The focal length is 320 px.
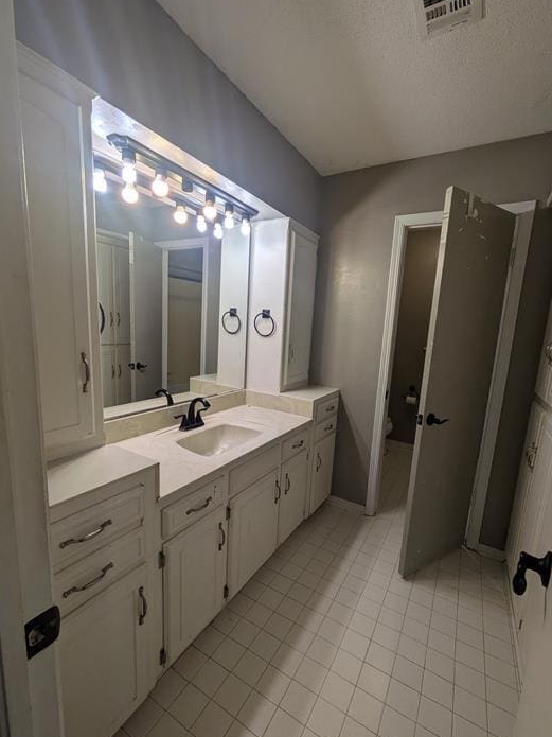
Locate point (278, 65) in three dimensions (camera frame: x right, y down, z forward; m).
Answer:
(0.01, -1.33, 1.47)

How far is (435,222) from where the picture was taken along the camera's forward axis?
2077 millimetres

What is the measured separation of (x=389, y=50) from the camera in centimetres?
137

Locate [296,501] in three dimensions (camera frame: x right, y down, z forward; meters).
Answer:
(0.13, 0.86, 2.05)

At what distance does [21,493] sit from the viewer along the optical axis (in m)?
0.43

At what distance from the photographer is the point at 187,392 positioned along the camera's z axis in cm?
201

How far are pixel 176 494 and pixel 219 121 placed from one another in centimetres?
162

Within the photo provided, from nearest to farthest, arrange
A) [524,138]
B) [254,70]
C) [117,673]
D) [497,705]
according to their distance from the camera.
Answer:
[117,673], [497,705], [254,70], [524,138]

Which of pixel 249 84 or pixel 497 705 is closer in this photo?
pixel 497 705

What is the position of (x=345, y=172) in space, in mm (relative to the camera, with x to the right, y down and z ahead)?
(504, -1397, 2359)

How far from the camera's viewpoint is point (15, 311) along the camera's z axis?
422 mm

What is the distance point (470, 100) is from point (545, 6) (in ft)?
1.49

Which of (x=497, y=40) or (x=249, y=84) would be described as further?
(x=249, y=84)

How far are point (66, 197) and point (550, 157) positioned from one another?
2.38 m

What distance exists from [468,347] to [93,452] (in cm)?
193

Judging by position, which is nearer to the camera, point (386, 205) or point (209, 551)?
point (209, 551)

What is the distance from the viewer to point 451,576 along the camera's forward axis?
6.15ft

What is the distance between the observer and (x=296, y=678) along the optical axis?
1270 mm

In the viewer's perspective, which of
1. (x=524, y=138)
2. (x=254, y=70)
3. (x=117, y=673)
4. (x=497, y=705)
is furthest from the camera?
(x=524, y=138)

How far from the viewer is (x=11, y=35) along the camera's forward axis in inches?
16.2

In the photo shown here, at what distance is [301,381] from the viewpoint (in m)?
2.47

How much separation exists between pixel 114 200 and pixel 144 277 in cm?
35

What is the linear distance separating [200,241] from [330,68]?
1.03m
